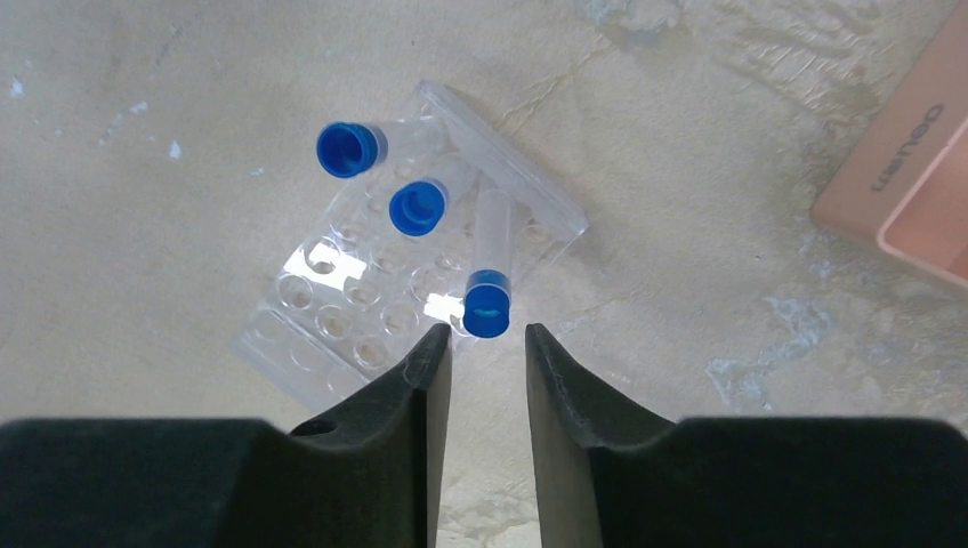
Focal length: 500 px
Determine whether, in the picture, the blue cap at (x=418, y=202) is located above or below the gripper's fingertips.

Above

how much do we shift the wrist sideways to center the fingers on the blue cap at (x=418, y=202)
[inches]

Left 0.7in

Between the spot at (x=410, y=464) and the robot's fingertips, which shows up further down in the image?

The spot at (x=410, y=464)

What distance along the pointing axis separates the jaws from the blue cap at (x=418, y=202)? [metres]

About 0.012m

